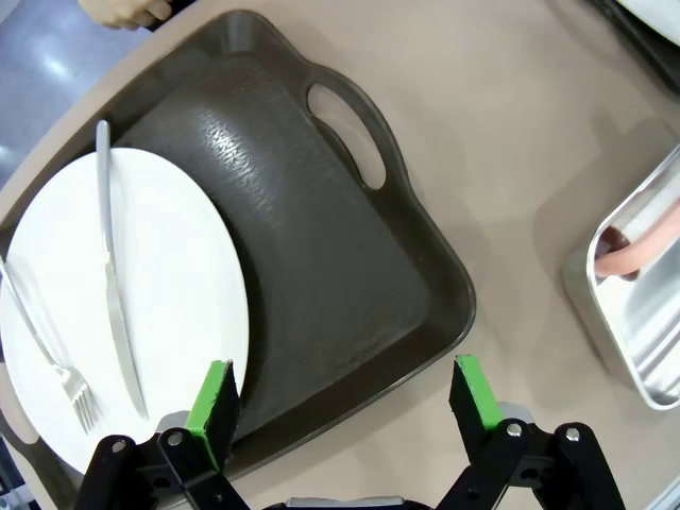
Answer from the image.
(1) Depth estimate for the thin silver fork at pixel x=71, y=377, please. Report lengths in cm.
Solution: Around 24.2 centimeters.
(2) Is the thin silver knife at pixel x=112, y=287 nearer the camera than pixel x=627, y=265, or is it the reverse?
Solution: Pixel x=627, y=265.
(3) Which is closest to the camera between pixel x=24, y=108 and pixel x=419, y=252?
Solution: Pixel x=419, y=252.
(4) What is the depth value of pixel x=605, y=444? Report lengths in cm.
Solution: Around 20.8 centimeters.
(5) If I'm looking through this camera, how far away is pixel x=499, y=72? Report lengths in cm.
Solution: Around 24.1 centimeters.
